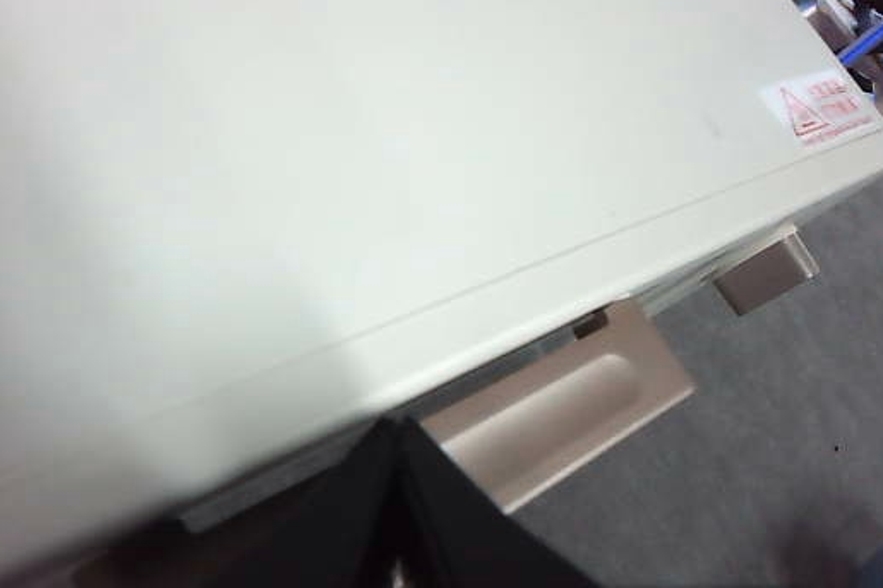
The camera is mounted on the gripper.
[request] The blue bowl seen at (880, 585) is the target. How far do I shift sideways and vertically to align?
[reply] Right 9.6 inches / down 8.2 inches.
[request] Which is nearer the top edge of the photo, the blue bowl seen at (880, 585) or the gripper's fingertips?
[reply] The gripper's fingertips.
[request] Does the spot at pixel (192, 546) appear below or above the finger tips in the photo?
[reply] Below.
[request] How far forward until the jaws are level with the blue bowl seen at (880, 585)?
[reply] 8.3 inches.
